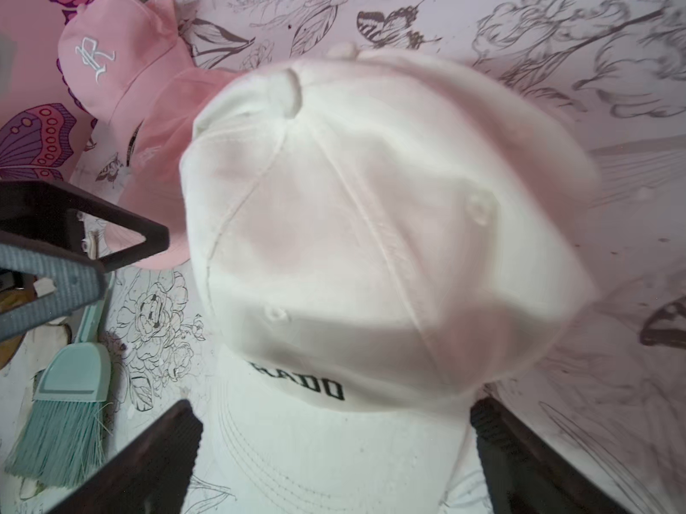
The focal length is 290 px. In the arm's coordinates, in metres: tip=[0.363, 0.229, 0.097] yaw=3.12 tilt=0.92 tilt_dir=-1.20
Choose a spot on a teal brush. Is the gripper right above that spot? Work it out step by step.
Teal brush: pixel (56, 455)
Spot straight below the gripper: (403, 397)
Error right in the image ≈ -0.315 m
Error up in the image ≈ -0.056 m
Image right, in the arm's axes = (cos(yaw), sin(yaw)) = (cos(3.12), sin(3.12)) = (-1.000, 0.022)
Image up, in the arm's axes = (-sin(yaw), cos(yaw)) = (-0.022, -1.000)
Move = error right × image right + error up × image up = -0.315 × (-1.000, 0.022) + (-0.056) × (-0.022, -1.000) = (0.316, 0.049) m
Target = tip + move = (0.363, 0.229) + (0.316, 0.049) = (0.679, 0.278) m
Distance to move = √(0.316² + 0.049²) = 0.320 m
Lined up (within 0.02 m)? 0.320 ≥ 0.02, so no
